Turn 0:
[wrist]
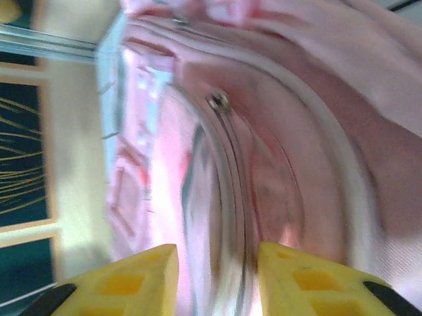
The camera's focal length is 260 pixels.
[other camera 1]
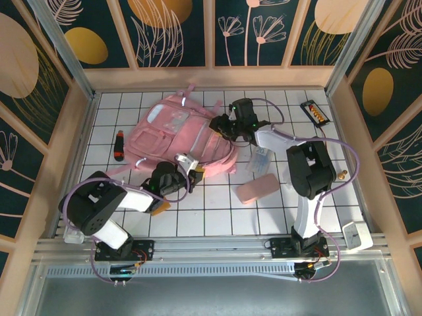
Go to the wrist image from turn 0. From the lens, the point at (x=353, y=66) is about 10.3cm away.
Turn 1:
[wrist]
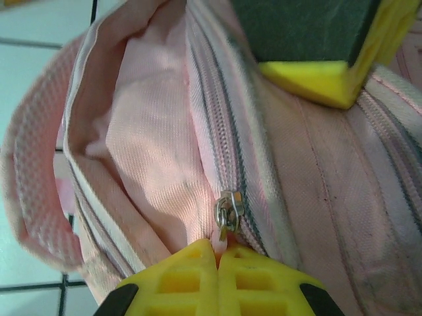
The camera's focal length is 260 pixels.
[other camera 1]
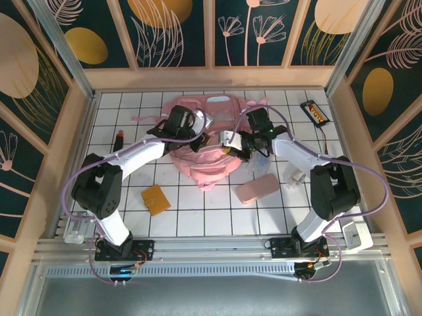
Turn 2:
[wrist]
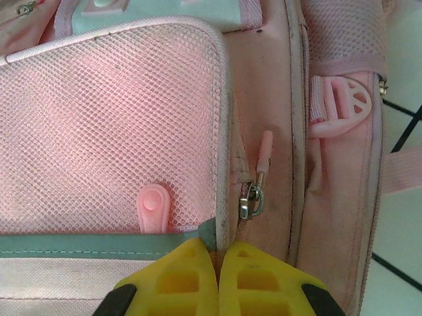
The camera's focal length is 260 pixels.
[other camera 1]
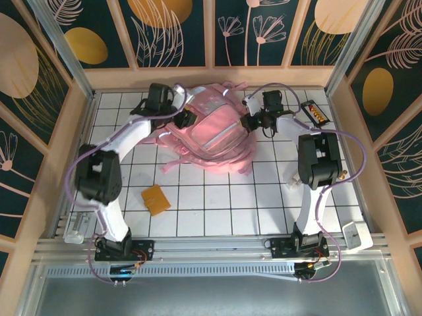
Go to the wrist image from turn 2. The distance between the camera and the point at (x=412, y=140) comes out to 17.5cm.
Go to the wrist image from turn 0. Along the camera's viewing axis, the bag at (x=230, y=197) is 10.0cm out.
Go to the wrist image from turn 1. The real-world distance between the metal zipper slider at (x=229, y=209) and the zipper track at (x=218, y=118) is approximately 3.1cm.
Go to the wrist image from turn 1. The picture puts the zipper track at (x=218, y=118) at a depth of 9.0cm.
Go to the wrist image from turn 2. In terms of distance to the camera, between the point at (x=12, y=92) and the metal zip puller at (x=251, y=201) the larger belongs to the point at (x=12, y=92).
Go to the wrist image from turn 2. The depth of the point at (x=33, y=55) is 12.9cm.
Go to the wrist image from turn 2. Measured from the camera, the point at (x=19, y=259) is 11.1cm away.
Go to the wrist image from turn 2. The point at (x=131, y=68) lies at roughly 11.5cm from the camera.
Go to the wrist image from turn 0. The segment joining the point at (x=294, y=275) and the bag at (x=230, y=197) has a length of 3.9cm.
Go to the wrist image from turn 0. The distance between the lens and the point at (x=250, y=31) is 13.4cm.
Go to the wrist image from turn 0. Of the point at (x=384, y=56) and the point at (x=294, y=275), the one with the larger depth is the point at (x=384, y=56).
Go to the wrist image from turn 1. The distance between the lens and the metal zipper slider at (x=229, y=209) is 8.3cm.
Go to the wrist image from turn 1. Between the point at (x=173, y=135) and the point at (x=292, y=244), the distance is 5.7cm.
